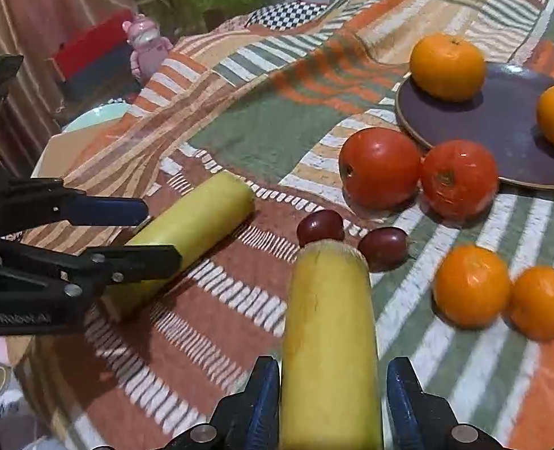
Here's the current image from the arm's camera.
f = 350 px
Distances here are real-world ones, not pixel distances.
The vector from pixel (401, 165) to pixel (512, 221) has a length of 7.6 centimeters.
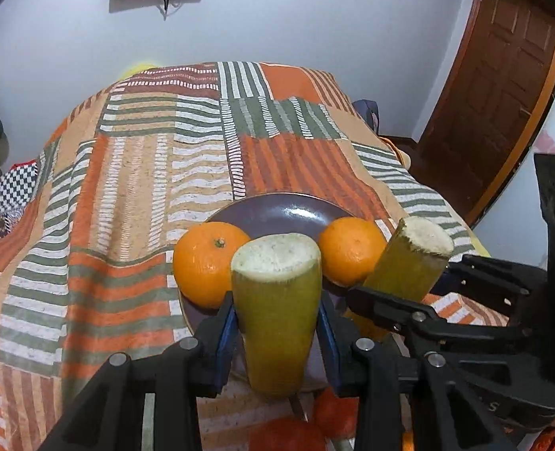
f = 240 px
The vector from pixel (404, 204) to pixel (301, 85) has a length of 34.5 centimeters.
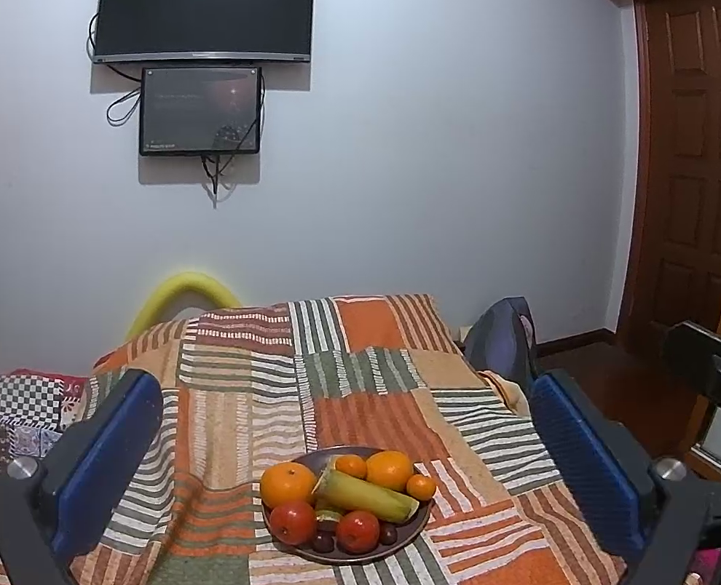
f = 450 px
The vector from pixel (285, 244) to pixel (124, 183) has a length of 60.3 centimeters.
